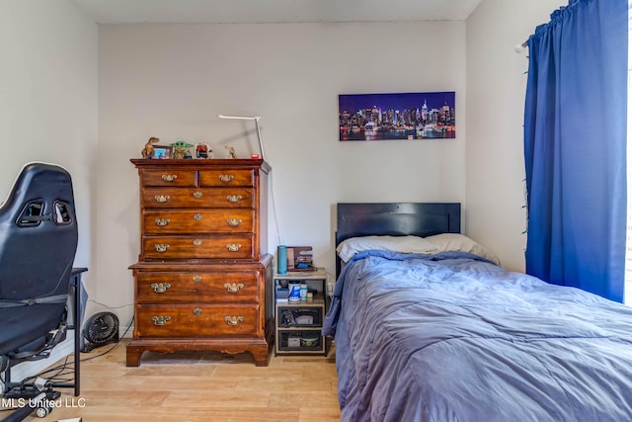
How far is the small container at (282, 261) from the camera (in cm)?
245.3
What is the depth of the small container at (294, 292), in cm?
234.4
